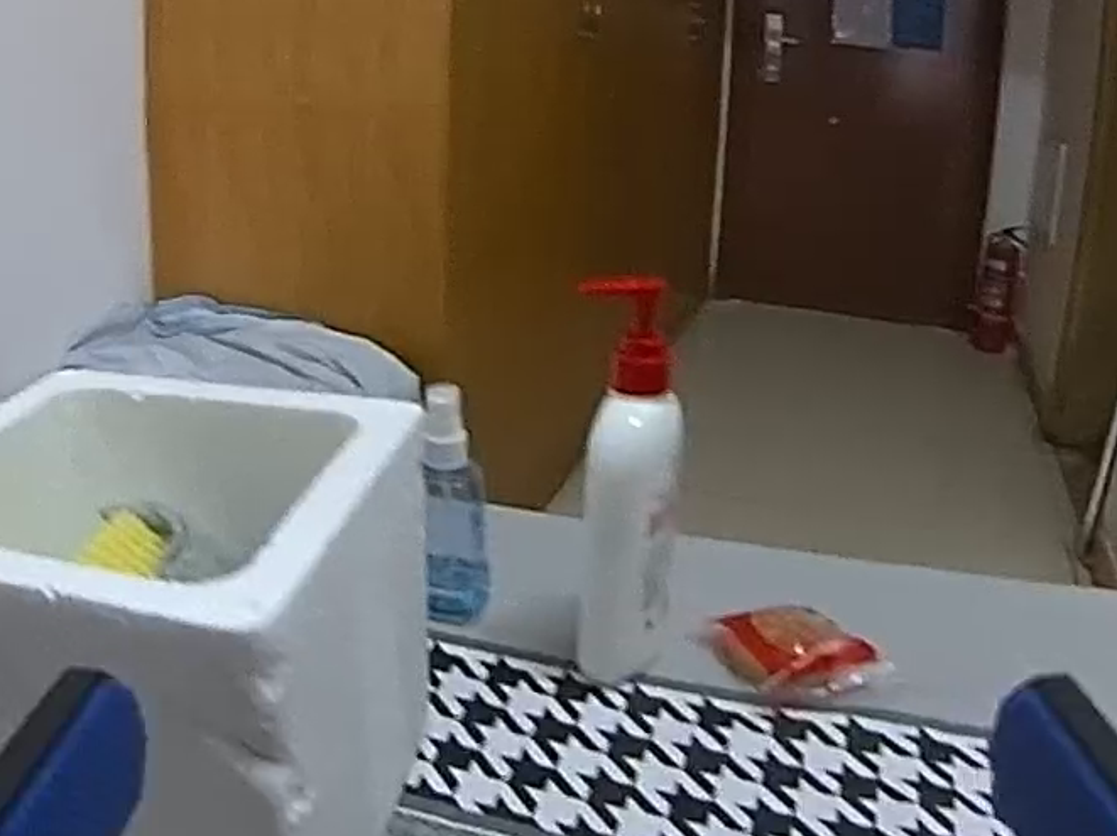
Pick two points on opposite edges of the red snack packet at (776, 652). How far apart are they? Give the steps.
True size ≈ 8.5 cm
Opposite edges: (715, 652), (879, 652)
Apparent size = 879 − 715 = 164 px
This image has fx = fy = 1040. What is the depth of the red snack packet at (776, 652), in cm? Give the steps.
Depth = focal length × true size ÷ apparent size = 1040 × 8.5 ÷ 164 = 53.9 cm
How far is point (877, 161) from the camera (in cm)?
372.4
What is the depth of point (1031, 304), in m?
3.29
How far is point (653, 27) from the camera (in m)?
2.68
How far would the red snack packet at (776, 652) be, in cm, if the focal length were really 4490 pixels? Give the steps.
Depth = focal length × true size ÷ apparent size = 4490 × 8.5 ÷ 164 = 232.7 cm
